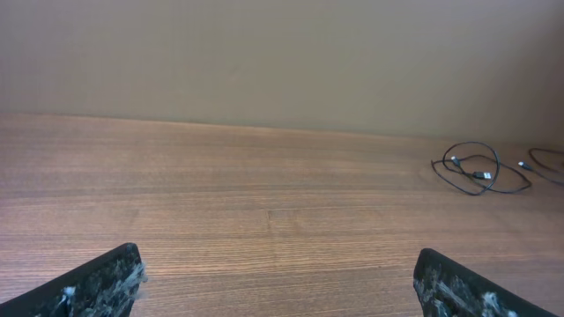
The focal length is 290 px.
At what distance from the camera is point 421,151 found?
64.0 cm

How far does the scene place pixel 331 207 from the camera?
1.364ft

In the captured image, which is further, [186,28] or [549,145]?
[549,145]

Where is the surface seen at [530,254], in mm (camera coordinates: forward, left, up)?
(388, -341, -131)

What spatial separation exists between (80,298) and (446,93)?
78.1cm

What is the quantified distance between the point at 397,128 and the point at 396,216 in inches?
13.78

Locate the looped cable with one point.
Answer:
[476, 174]

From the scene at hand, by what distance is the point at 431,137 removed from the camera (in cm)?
72.9

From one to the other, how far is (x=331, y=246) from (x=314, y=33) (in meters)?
0.42

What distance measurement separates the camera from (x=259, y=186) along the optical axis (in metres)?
0.43

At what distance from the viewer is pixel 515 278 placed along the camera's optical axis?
0.34m

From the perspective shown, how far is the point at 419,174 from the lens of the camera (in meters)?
0.54

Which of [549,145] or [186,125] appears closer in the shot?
[186,125]

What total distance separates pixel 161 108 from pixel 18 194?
29.1 cm

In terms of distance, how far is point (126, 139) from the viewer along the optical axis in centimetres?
49.5

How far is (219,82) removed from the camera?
1.902 ft

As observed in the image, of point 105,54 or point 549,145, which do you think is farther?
point 549,145

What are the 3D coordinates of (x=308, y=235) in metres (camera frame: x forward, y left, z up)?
(0.358, -0.033, -0.095)
